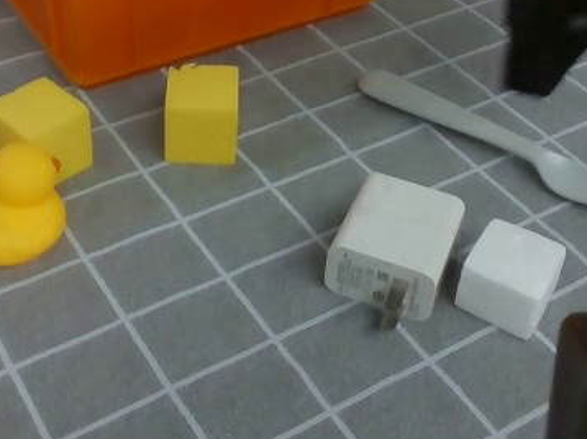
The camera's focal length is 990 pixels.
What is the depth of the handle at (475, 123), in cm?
53.3
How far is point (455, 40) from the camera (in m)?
0.58
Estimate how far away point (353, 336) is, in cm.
40.8
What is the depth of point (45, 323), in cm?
41.8
